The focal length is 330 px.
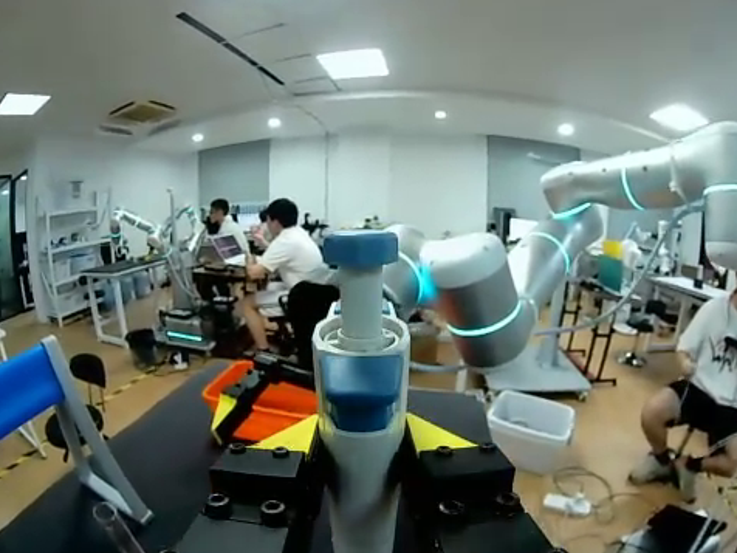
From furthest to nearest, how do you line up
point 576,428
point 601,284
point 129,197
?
1. point 129,197
2. point 601,284
3. point 576,428

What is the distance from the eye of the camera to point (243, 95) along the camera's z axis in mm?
3308

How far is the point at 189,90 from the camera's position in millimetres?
2817

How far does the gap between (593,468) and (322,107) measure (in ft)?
14.499

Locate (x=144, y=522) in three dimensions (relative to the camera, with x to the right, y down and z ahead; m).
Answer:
(-0.305, 0.332, 0.272)

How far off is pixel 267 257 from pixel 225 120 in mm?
2900

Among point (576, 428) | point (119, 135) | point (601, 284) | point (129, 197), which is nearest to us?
point (576, 428)

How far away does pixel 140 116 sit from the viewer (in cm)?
315.3

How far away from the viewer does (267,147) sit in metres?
5.424

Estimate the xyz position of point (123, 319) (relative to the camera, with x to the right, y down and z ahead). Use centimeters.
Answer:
(-227.2, 37.1, 241.2)

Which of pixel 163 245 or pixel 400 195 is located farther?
pixel 400 195

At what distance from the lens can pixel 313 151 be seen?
530.3cm

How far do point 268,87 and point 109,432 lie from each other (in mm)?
3572

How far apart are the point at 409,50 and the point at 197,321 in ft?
9.707

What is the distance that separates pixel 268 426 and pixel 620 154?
6394 mm

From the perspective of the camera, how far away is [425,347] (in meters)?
2.343

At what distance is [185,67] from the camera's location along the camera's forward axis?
88.32 inches

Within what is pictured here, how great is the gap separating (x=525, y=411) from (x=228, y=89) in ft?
13.119

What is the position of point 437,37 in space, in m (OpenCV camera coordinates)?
(0.580, -1.982, 2.155)

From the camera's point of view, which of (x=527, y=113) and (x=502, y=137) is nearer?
(x=527, y=113)

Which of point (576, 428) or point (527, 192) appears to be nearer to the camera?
point (576, 428)

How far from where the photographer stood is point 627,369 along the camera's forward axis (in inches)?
86.67

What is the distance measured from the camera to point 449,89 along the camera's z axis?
3.273 meters
